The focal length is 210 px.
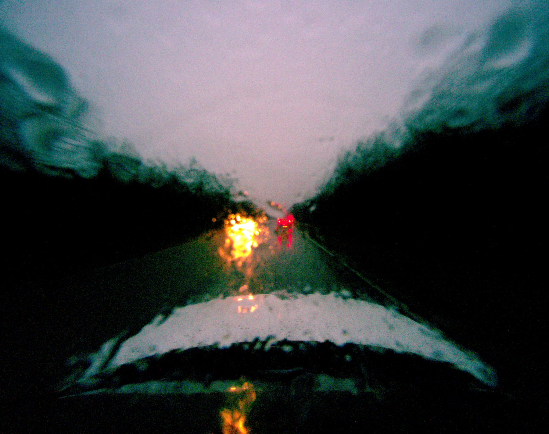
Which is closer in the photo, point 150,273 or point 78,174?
point 150,273

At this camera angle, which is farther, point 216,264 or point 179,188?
point 179,188

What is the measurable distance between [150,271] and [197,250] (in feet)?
12.5

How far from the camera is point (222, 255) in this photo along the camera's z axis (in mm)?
8302

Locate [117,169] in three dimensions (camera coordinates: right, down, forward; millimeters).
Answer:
(-10412, -2930, 13264)

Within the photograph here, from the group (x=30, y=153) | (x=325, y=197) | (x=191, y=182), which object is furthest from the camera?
(x=325, y=197)

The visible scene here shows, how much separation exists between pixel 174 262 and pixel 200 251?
7.58 ft

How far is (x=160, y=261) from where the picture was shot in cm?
731

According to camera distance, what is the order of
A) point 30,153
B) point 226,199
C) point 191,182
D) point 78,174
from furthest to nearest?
1. point 226,199
2. point 191,182
3. point 78,174
4. point 30,153

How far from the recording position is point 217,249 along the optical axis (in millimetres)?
10037

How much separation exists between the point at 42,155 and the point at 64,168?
1134 millimetres

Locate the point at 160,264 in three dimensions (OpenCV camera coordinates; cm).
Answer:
(-395, 161, 687)

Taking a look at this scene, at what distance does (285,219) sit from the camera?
22415 mm

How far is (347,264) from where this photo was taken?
6.37m

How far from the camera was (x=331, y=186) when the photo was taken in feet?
95.9

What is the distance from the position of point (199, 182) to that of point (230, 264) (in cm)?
2896

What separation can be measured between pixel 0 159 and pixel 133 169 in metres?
6.39

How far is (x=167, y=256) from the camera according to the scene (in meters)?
8.24

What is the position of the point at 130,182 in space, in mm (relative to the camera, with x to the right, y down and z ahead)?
(-10062, -2204, 14006)

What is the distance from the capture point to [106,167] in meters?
12.6

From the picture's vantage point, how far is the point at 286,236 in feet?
72.4

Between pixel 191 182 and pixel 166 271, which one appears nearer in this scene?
pixel 166 271

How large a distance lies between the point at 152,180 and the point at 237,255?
1415 cm
